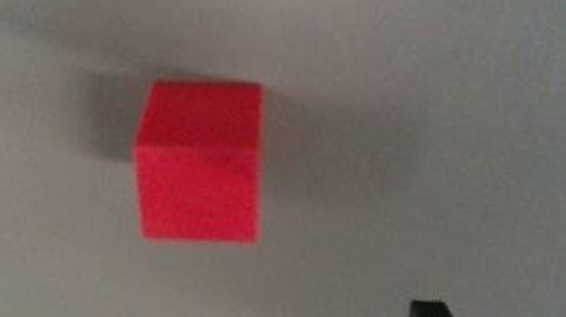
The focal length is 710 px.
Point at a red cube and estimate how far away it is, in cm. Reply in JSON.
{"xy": [198, 138], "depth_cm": 18.2}
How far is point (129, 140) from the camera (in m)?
0.222
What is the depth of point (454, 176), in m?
0.222
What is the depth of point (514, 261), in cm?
23.5
